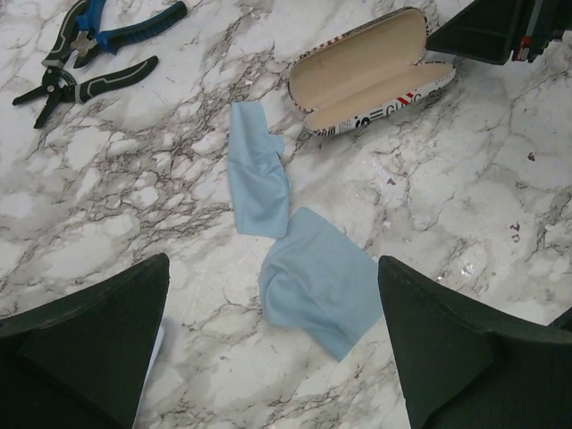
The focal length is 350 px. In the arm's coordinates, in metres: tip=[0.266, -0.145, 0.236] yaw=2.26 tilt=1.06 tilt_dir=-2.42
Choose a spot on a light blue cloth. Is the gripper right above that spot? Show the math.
Light blue cloth: pixel (318, 279)
Where the gripper would land: (294, 276)
Error right in the picture ~ 0.025 m
Error up in the picture ~ -0.003 m
Picture right, in the arm's axes = (cos(yaw), sin(yaw)) = (cos(2.26), sin(2.26)) = (-0.636, 0.772)
Picture up, in the arm's axes = (-sin(yaw), cos(yaw)) = (-0.772, -0.636)
Move = error right * picture right + error up * picture up = 0.025 * (-0.636, 0.772) + (-0.003) * (-0.772, -0.636) = (-0.014, 0.021) m
New position = tip + move = (0.266, -0.145) + (-0.014, 0.021) = (0.252, -0.124) m
Distance to move = sqrt((-0.014)**2 + 0.021**2) = 0.025 m
Lined up (within 0.02 m)? 0.025 >= 0.02, so no
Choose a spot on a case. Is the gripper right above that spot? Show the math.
Case: pixel (366, 73)
Where the gripper would land: (294, 276)
Error right in the picture ~ 0.080 m
Error up in the picture ~ 0.214 m
Picture right, in the arm's axes = (cos(yaw), sin(yaw)) = (cos(2.26), sin(2.26)) = (-0.636, 0.772)
Picture up, in the arm's axes = (-sin(yaw), cos(yaw)) = (-0.772, -0.636)
Move = error right * picture right + error up * picture up = 0.080 * (-0.636, 0.772) + 0.214 * (-0.772, -0.636) = (-0.216, -0.074) m
New position = tip + move = (0.266, -0.145) + (-0.216, -0.074) = (0.050, -0.219) m
Distance to move = sqrt((-0.216)**2 + (-0.074)**2) = 0.228 m
Lined up (within 0.02 m)? 0.228 >= 0.02, so no
